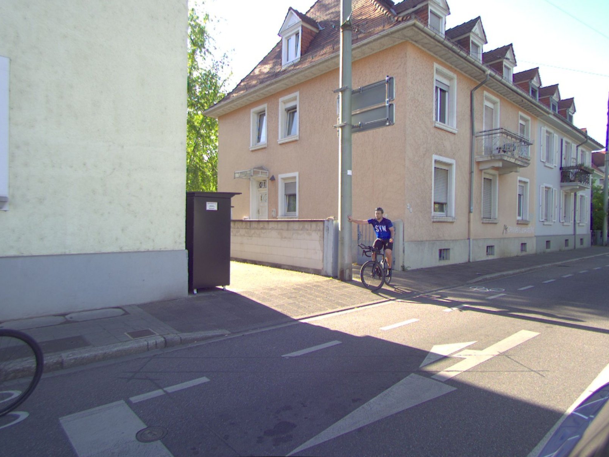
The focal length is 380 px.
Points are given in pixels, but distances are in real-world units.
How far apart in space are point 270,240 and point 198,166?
1808 centimetres

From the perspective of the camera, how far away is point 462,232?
15.1m

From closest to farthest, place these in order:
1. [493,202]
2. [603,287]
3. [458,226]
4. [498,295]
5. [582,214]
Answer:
[498,295] → [603,287] → [458,226] → [493,202] → [582,214]

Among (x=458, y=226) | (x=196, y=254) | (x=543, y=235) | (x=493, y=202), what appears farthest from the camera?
(x=543, y=235)

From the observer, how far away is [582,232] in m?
27.6

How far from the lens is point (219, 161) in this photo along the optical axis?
20.6 m

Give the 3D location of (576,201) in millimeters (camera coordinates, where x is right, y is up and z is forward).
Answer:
(18054, 1738, 26433)

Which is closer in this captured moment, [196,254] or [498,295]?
[196,254]

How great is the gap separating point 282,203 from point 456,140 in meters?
7.40

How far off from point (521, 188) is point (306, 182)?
11398mm

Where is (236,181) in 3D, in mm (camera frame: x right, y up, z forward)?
(-3531, 2361, 19372)

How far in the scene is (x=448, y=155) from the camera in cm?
1422

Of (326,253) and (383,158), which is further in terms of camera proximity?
(383,158)

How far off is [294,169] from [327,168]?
75.1 inches

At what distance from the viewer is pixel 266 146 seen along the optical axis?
17545 millimetres

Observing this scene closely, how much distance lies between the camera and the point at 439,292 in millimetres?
8962

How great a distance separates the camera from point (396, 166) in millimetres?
12606

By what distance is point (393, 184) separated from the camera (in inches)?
498

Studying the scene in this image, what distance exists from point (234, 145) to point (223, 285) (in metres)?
12.9

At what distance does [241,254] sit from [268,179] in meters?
5.37

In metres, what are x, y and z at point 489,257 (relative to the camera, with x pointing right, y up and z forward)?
(7.85, -1.18, 16.69)

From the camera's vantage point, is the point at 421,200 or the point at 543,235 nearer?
the point at 421,200

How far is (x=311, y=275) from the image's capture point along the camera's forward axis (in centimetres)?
988
